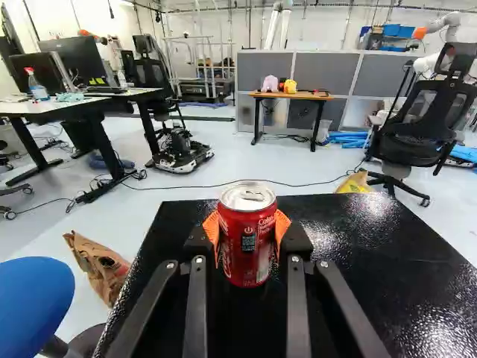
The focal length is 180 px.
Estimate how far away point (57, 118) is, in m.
1.048
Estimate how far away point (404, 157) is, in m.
1.409
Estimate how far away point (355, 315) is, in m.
0.090
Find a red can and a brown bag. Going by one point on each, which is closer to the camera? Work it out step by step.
Red can: at (247, 205), depth ≈ 15.6 cm
Brown bag: at (106, 268), depth ≈ 75.4 cm
Depths: 15.6 < 75.4
Closer to the camera: red can
